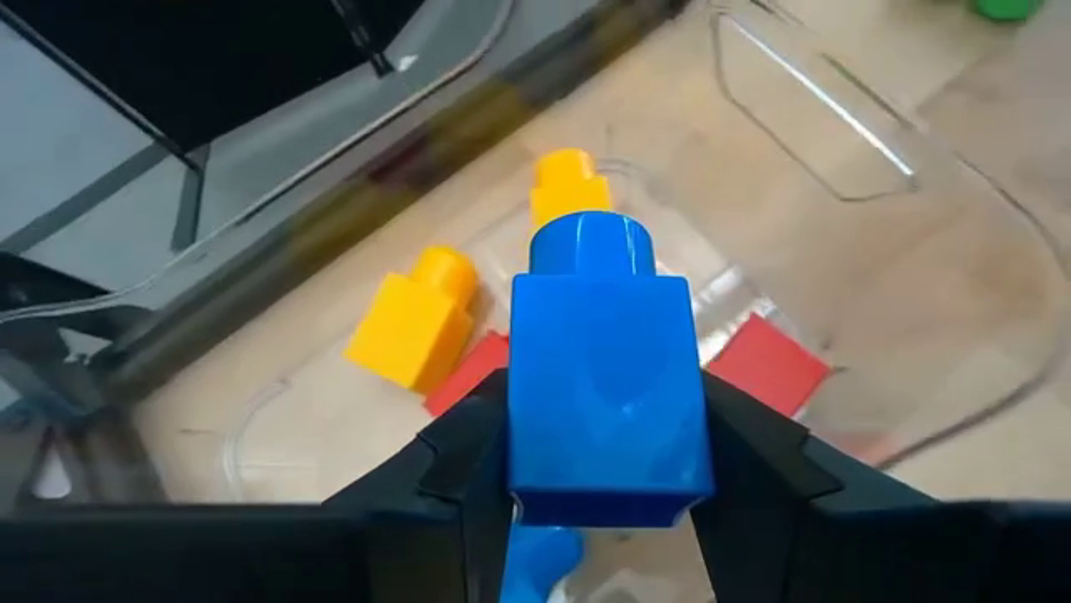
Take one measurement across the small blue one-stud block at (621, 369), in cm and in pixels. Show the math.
True span: about 3.1 cm
Edge pixels: (509, 369), (698, 369)
Apparent span = 698 - 509 = 189 px
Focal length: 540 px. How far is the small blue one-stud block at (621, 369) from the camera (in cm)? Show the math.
Depth = focal length * true span / apparent span = 540 * 3.1 / 189 = 8.9 cm
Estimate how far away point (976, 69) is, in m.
0.250
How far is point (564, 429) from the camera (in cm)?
8.4
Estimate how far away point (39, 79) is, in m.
1.446
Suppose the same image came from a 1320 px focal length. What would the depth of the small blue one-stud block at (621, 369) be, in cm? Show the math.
Depth = focal length * true span / apparent span = 1320 * 3.1 / 189 = 21.7 cm
